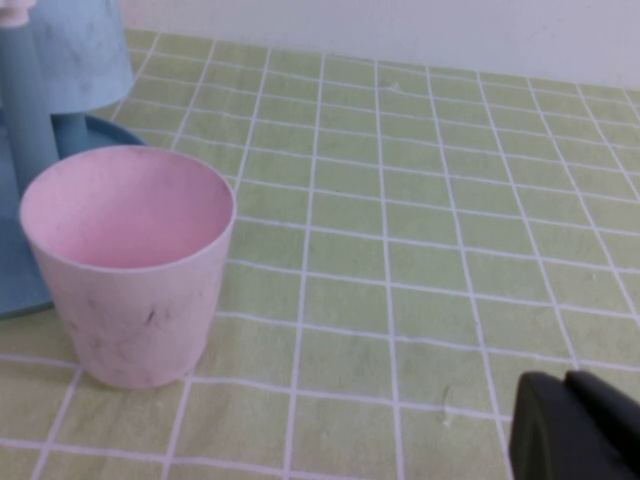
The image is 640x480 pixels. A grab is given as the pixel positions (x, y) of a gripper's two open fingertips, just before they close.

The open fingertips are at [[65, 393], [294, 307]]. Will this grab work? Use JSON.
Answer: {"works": false, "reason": "slips"}

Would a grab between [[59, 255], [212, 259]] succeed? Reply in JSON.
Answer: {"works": false, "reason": "too_narrow"}

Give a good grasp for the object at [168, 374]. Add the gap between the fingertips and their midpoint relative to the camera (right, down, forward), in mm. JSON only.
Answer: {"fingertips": [[16, 265], [246, 251]], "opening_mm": 90, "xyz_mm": [-74, 2, 252]}

